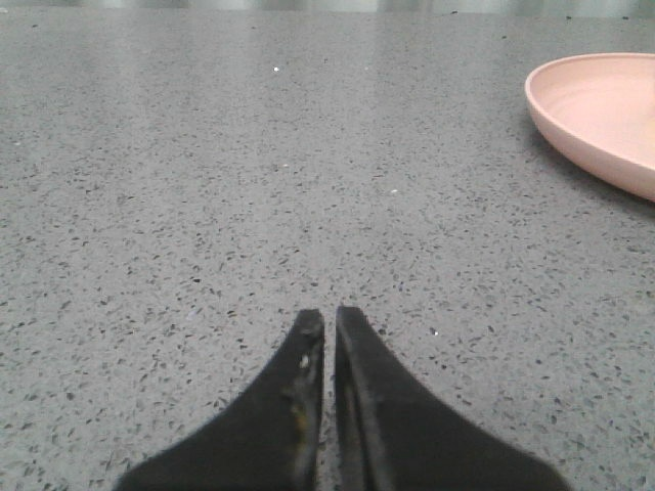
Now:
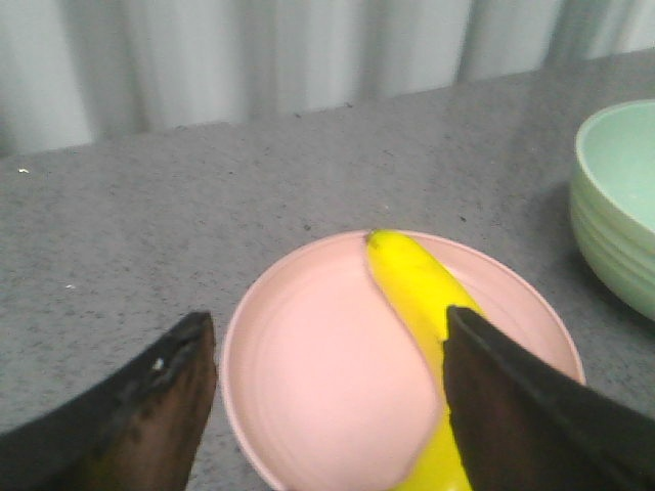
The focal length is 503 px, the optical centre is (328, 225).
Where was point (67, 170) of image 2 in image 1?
[363, 25]
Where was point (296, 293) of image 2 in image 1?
[583, 96]
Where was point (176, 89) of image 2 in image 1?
out of view
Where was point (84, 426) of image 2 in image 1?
on the gripper
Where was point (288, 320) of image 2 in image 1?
[574, 110]
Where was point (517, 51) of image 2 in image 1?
out of view
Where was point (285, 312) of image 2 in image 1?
[571, 105]
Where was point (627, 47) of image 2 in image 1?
out of view
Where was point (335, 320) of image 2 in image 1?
[625, 119]
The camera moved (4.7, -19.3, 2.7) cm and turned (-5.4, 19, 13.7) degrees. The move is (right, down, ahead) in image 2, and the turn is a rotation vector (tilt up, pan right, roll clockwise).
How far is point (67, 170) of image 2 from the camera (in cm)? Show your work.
Same point in image 1: (363, 25)
Lens distortion: small
With the camera's turn undone = (363, 25) rotated by (5.4, -19, -13.7) degrees = (132, -26)
Disparity in y = -26 - 170 = -196 px
Pixels from centre = -26 - 225 = -251 px
Depth = (focal length * move down - pixels from centre * move ahead) / disparity = (503 * (-19.3) - (-251) * 2.7) / (-196) = (-9707.9 - (-677.7)) / (-196) = -9030.2 / (-196) = 46.1 cm
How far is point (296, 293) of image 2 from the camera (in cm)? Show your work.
Same point in image 1: (583, 96)
Lens distortion: small
With the camera's turn undone = (583, 96) rotated by (5.4, -19, -13.7) degrees = (364, 24)
Disparity in y = 24 - 293 = -269 px
Pixels from centre = 24 - 225 = -201 px
Depth = (focal length * move down - pixels from centre * move ahead) / disparity = (503 * (-19.3) - (-201) * 2.7) / (-269) = (-9707.9 - (-542.7)) / (-269) = -9165.2 / (-269) = 34.1 cm
